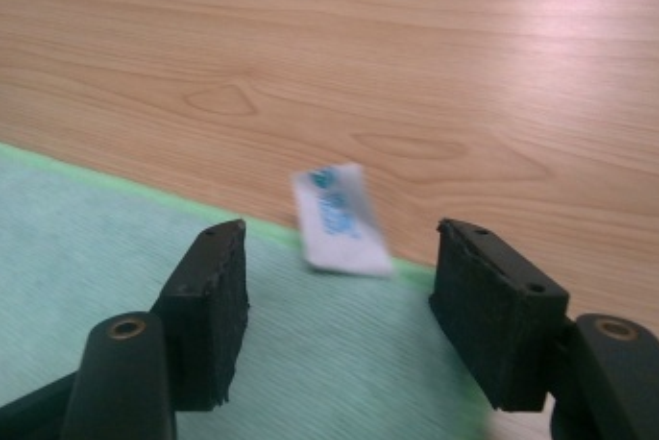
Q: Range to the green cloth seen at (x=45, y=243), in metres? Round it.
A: 0.13 m
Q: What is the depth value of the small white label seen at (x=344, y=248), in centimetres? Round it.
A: 12 cm
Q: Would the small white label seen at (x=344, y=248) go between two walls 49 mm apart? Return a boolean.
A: True
